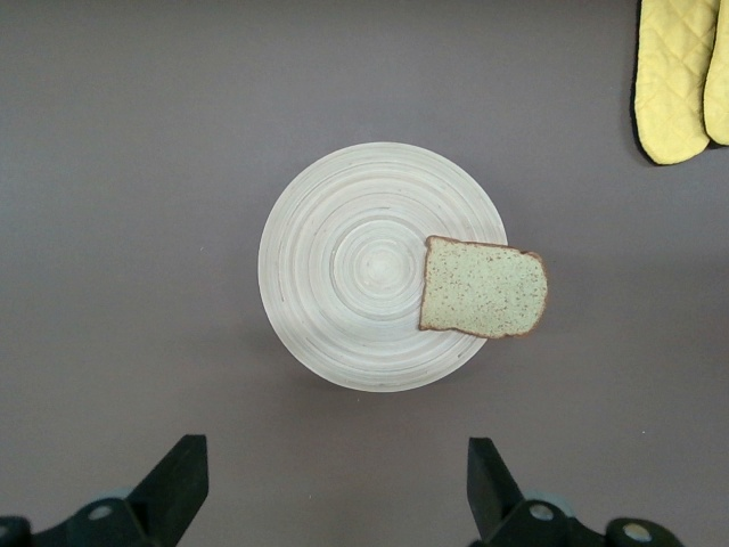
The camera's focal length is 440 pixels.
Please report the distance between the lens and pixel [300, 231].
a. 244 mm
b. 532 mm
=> b.
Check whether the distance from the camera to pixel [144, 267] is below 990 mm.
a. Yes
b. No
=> a.
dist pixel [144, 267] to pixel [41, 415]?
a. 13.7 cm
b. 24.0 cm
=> b.
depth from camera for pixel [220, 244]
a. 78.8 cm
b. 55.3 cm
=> b.
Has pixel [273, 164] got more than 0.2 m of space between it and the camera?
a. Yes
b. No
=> a.
